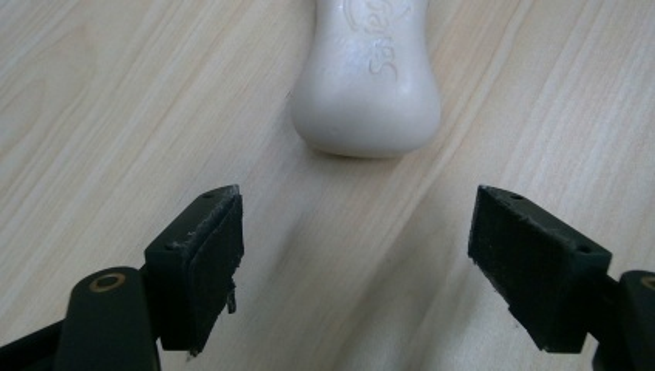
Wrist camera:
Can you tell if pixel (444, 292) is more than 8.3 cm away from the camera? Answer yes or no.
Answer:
yes
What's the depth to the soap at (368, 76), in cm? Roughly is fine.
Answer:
11 cm
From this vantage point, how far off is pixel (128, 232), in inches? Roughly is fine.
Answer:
5 in
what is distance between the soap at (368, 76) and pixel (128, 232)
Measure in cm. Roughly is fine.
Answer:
11 cm
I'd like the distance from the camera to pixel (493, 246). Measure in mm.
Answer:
86 mm
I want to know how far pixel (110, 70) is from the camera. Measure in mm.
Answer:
150 mm
